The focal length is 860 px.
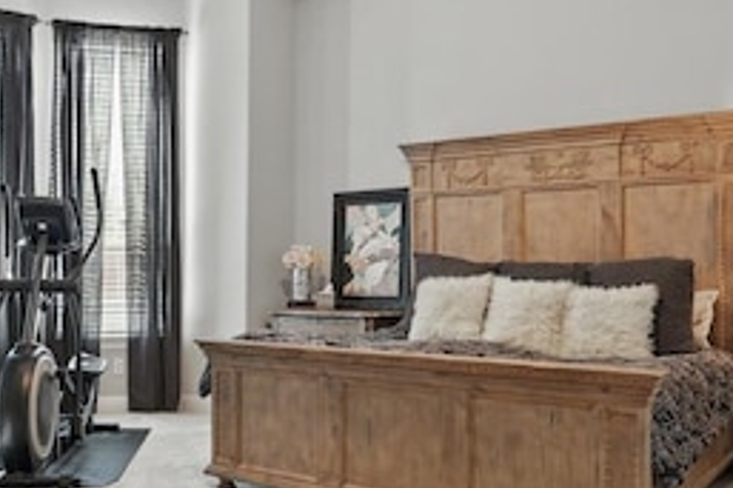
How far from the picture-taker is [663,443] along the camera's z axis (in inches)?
132

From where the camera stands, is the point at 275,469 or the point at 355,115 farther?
the point at 355,115

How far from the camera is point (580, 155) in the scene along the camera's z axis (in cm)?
565

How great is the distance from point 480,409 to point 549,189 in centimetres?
251

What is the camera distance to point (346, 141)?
6.67m

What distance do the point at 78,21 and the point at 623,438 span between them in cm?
516

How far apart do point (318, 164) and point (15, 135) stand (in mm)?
2298

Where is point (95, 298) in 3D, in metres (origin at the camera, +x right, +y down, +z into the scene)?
(-2.09, 0.42, 6.38)

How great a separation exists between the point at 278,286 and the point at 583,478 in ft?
12.4

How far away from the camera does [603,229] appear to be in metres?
5.53

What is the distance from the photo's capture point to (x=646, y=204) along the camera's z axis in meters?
5.43

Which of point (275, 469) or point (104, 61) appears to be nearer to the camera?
point (275, 469)

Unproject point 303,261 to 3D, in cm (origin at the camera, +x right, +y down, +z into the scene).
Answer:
(-49, 13, 644)

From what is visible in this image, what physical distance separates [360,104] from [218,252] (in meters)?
1.57

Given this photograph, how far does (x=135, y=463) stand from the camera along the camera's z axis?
471 cm

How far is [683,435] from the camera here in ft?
11.7

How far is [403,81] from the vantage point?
647 cm

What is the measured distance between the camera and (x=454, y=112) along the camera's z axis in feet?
20.5

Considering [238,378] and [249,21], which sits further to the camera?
[249,21]

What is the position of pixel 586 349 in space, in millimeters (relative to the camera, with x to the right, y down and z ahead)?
(1028, 518, 4364)

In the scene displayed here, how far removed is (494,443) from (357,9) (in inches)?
163
